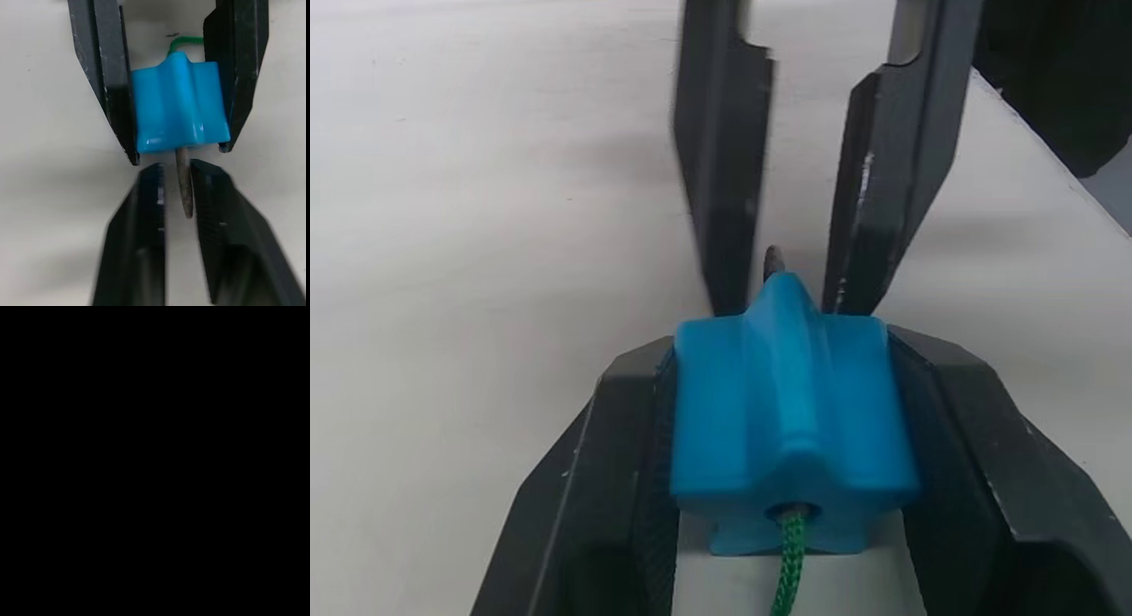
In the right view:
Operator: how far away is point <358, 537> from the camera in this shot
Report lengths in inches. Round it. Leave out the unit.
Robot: 4
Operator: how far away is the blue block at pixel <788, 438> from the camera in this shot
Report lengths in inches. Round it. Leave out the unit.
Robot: 3
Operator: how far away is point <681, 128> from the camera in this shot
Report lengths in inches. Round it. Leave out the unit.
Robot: 4
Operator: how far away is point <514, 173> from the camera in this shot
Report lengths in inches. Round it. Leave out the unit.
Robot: 6
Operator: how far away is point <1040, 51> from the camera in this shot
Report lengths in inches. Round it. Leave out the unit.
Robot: 34
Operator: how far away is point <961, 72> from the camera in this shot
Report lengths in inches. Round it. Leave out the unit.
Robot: 3
